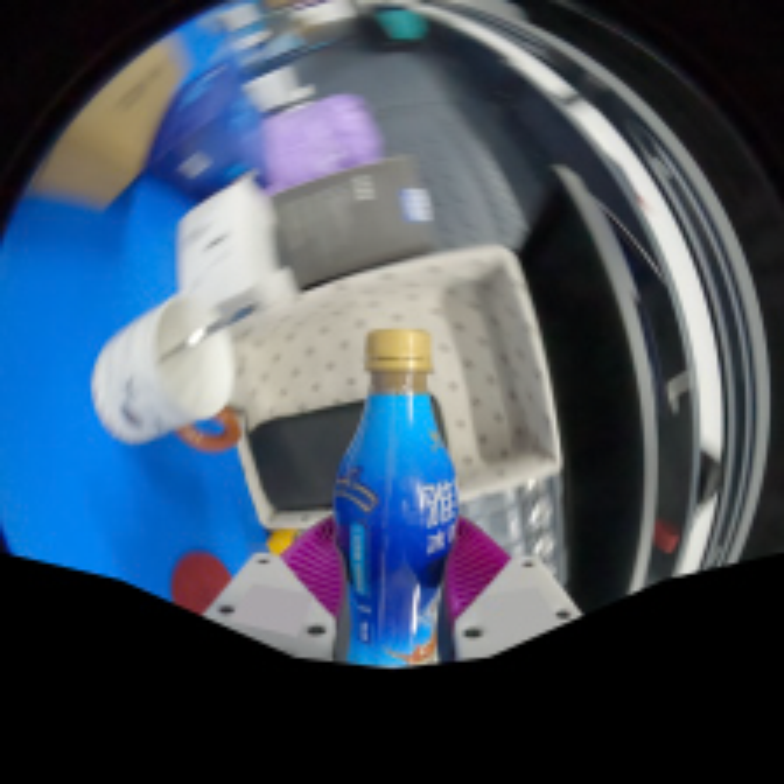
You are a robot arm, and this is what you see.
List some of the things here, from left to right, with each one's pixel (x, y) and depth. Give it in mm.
1. white cup: [141, 397], 131 mm
2. red round object: [197, 582], 182 mm
3. orange ring: [204, 442], 216 mm
4. dark gray box: [348, 222], 342 mm

